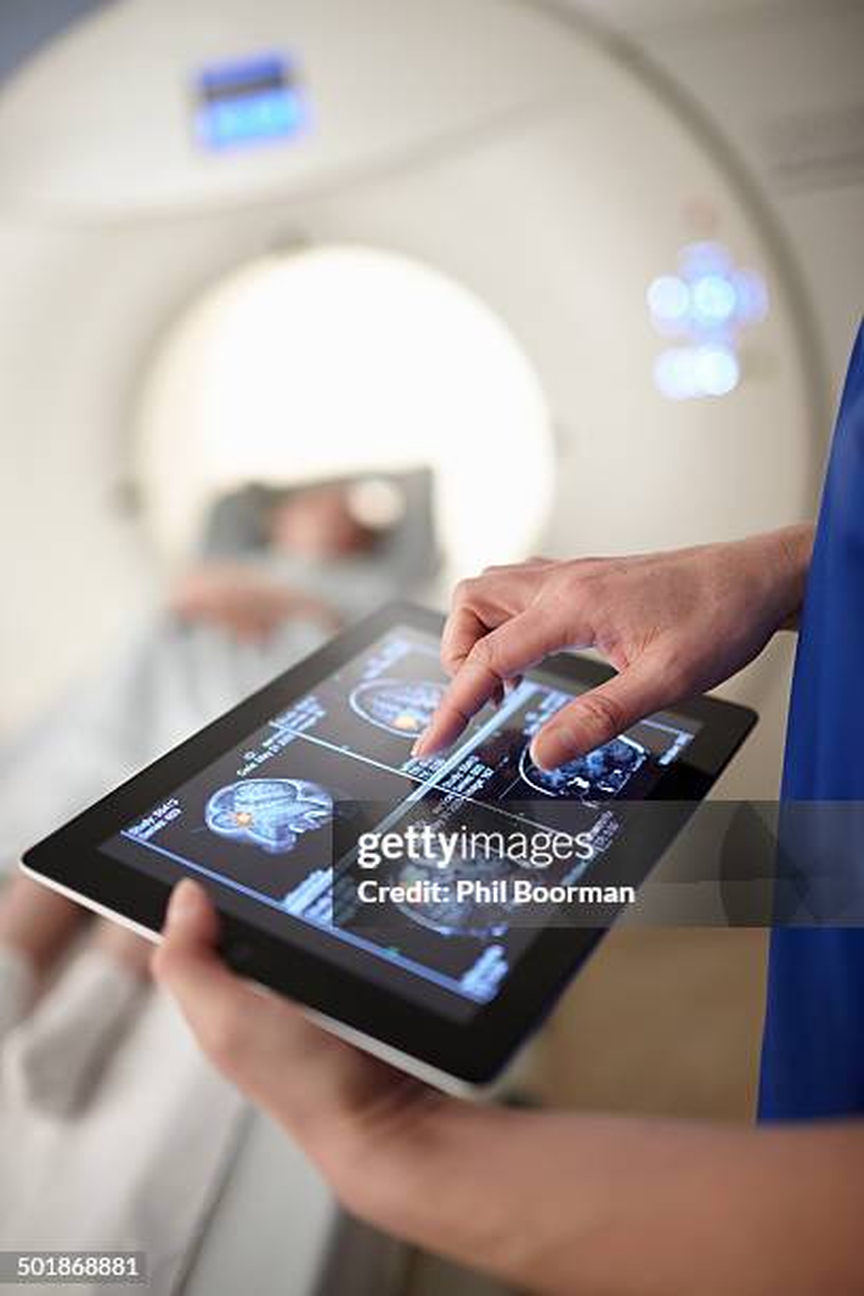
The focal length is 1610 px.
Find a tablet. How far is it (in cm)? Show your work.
Location: (348, 826)
Opposite edges: (24, 865), (704, 795)
Size in pixels = √((704 - 24)² + (865 - 795)²) = 684 px
Real size ≈ 24.3 cm
Depth = focal length × real size / size in pixels = 1610 × 24.3 / 684 = 57.2 cm
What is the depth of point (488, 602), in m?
0.64
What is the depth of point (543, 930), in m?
0.54
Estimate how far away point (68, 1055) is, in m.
0.81
